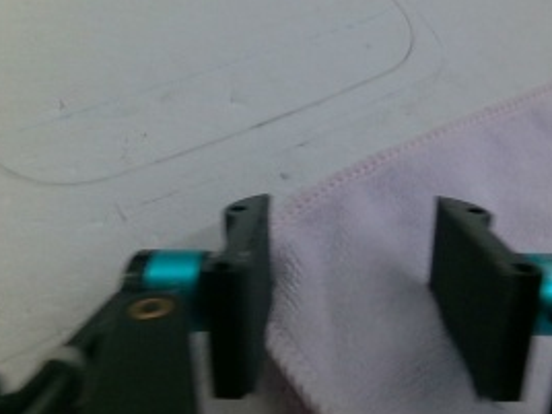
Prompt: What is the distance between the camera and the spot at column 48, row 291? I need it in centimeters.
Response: 10.4 cm

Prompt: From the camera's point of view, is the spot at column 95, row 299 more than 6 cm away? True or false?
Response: true

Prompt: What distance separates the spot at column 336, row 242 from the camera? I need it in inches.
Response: 3.8 in

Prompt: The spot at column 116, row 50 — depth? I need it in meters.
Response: 0.140 m

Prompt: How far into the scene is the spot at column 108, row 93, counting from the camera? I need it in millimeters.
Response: 132 mm

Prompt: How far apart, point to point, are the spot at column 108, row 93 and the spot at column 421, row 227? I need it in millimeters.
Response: 95 mm

